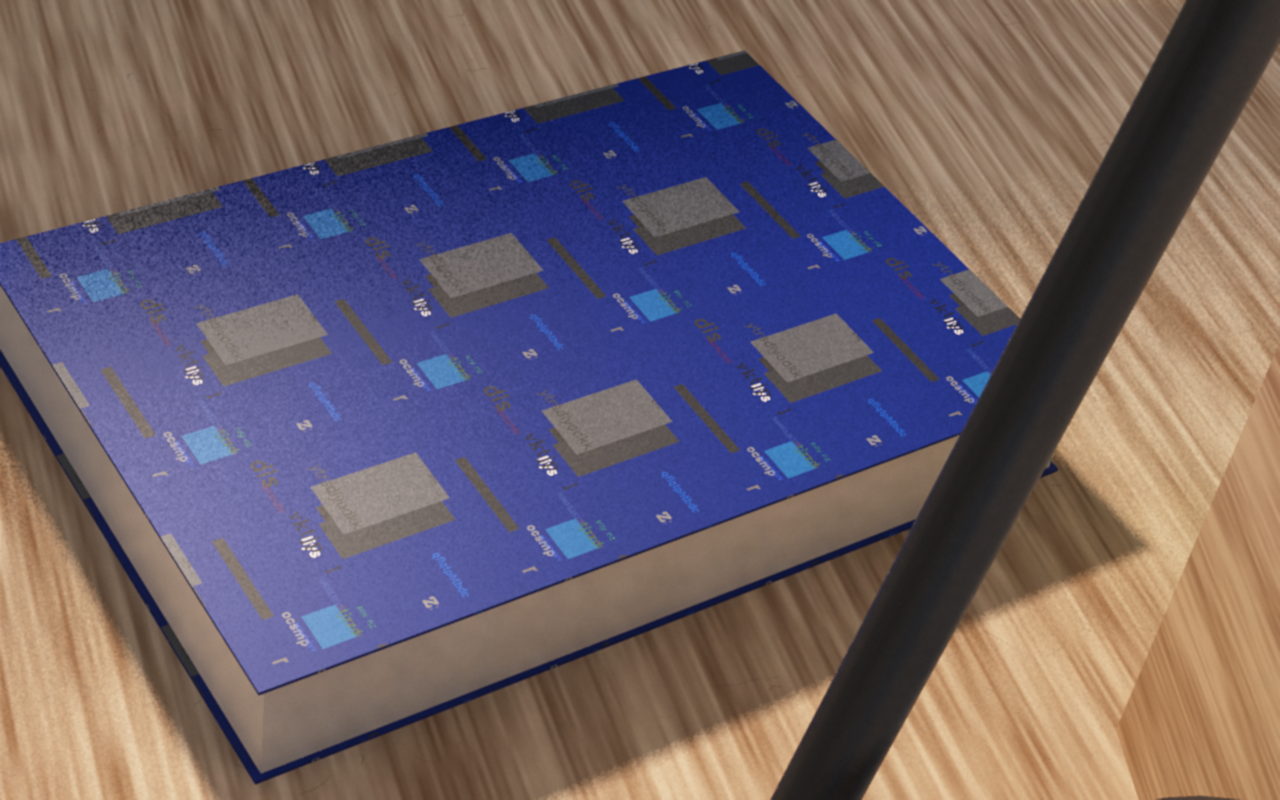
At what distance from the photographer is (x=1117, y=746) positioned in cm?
54.0

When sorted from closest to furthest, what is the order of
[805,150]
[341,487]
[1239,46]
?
[1239,46], [341,487], [805,150]

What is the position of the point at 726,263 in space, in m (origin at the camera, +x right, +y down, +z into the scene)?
(0.022, -0.035, 0.600)

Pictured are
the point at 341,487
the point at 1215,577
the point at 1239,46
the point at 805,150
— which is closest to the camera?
the point at 1239,46

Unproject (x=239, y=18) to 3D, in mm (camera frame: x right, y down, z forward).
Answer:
(-118, -113, 702)

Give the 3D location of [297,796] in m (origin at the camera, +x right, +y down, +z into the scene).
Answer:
(-0.072, 0.083, 0.499)

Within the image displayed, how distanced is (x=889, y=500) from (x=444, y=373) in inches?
4.37

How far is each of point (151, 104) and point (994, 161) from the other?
244mm

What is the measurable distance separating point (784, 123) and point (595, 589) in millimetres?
177

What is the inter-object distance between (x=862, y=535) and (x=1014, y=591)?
3.9cm

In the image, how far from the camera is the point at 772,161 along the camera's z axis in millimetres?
635

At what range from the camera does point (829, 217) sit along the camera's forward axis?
62.0 cm

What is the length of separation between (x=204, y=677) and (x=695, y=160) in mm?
201

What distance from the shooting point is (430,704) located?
519 millimetres

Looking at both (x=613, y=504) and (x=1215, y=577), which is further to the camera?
(x=613, y=504)

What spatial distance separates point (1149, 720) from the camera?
20.62 inches

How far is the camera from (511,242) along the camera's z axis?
59.5cm

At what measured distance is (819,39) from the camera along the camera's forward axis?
0.735m

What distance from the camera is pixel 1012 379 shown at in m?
0.304

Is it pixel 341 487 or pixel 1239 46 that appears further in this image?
pixel 341 487

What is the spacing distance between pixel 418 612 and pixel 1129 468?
206 millimetres

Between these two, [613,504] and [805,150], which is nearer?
[613,504]

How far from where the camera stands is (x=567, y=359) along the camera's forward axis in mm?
566
